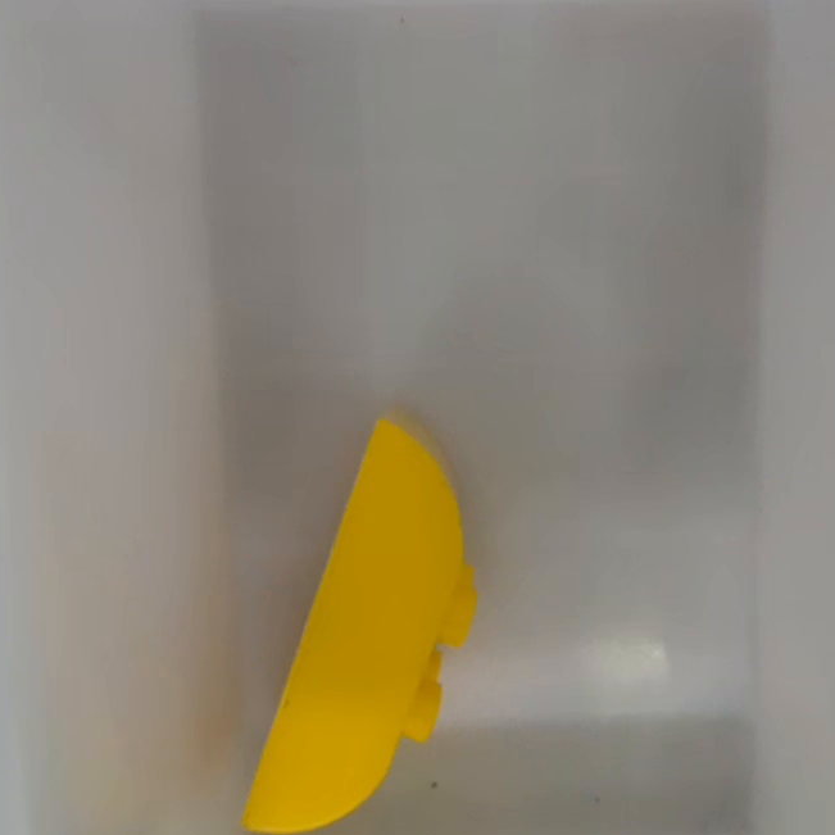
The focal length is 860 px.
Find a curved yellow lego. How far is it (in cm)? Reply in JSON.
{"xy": [398, 602], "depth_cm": 13.1}
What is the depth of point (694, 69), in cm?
15.1
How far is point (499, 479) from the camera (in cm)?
16.1
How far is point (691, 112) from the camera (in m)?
0.153
